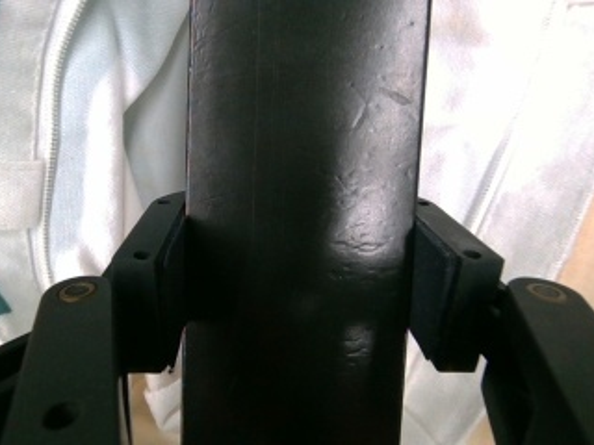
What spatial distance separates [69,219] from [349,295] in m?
0.125

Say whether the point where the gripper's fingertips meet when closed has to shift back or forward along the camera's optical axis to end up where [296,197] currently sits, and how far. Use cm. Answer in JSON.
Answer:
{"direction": "back", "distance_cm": 4.0}

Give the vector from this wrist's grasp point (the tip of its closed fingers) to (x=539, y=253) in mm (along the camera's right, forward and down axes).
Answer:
(81, 31, 8)

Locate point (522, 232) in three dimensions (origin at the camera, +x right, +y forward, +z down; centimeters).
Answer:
(7.9, 14.8, 0.4)

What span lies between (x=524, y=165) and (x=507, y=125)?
0.018m

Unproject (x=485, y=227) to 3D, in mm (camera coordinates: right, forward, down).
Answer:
(70, 157, 2)

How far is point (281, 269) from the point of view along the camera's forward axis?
2.91 inches

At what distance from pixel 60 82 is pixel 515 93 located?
169mm

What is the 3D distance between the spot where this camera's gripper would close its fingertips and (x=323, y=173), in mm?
42

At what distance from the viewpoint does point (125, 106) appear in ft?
0.546

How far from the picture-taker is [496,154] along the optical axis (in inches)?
6.35

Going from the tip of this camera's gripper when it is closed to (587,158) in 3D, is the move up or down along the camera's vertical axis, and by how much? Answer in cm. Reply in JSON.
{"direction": "up", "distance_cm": 2.3}

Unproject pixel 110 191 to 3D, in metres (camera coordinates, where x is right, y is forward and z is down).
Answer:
(-0.076, 0.157, -0.012)

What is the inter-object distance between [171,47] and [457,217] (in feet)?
0.486

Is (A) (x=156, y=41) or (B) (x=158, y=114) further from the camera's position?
(B) (x=158, y=114)

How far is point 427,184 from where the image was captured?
16.3 cm

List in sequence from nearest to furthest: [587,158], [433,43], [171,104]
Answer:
[587,158]
[433,43]
[171,104]

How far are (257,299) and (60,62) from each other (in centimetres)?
11.9

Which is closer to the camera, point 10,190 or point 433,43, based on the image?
point 10,190

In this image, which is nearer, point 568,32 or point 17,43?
point 17,43

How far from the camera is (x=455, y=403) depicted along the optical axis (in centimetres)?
14.4

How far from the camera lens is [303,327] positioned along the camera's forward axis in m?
0.075

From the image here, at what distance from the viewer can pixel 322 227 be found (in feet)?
0.239

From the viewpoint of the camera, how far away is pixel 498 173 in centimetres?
15.9

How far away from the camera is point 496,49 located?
158mm

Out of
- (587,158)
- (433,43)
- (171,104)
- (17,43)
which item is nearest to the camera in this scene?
(17,43)

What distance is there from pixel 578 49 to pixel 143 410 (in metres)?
0.215
